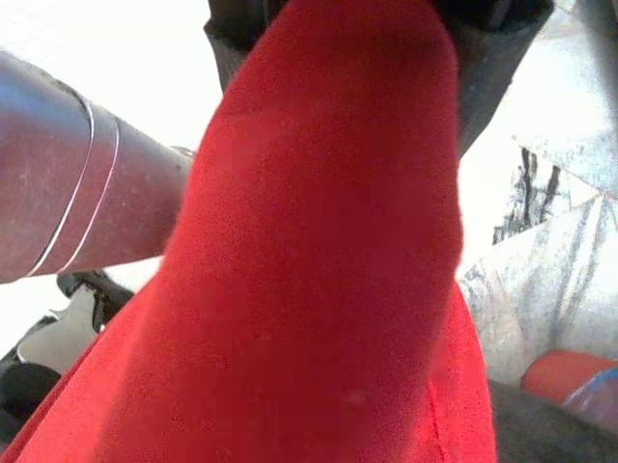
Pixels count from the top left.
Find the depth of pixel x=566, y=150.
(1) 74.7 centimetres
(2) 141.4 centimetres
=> 1
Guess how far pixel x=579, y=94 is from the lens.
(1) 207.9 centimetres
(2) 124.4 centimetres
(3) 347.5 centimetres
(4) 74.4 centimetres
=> 4
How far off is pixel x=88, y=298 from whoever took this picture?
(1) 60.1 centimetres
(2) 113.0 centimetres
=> 1
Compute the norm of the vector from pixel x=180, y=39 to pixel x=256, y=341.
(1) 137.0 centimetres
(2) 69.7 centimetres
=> 2
